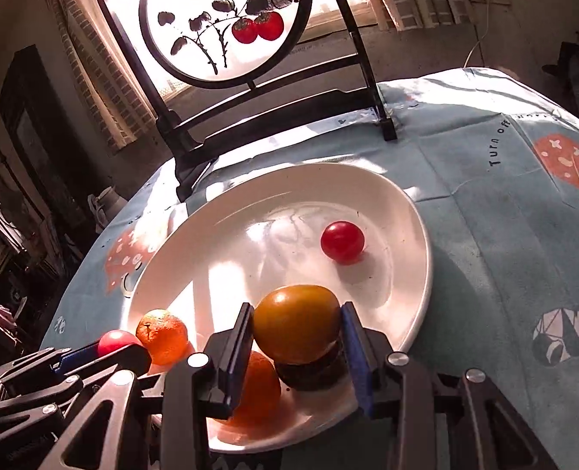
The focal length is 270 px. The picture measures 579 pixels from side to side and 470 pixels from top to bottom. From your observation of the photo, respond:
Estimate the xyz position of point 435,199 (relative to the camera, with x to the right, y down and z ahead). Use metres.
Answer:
(0.123, -0.031, 0.198)

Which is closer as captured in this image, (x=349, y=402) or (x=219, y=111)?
(x=349, y=402)

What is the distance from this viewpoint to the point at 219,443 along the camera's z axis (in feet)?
0.320

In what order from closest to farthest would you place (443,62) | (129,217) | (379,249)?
(379,249)
(129,217)
(443,62)

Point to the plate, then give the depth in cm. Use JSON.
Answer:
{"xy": [259, 228], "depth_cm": 26.1}

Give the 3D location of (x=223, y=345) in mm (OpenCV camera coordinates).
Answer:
(-25, 40, 90)

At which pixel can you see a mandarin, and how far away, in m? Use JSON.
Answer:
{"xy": [162, 336], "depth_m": 0.165}

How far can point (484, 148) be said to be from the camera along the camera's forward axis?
0.207 meters

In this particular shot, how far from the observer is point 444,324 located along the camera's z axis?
0.128m

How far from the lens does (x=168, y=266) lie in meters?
0.257

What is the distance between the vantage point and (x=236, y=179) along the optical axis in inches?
14.36

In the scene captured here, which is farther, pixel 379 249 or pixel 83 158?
pixel 83 158

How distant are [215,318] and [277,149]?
0.957 feet

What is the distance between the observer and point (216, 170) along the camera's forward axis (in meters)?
0.450

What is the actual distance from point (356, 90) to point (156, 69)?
40.74 inches

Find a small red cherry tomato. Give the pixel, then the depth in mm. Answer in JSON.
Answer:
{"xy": [342, 241], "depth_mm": 176}

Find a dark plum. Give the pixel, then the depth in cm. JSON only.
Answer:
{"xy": [313, 373], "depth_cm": 11.5}

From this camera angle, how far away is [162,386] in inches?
2.71

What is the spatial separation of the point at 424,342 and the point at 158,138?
132.9cm

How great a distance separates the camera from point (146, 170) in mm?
1243

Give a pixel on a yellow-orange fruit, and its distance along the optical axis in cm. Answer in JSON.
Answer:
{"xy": [296, 321], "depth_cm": 10.1}

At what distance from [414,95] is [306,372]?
46.1 cm
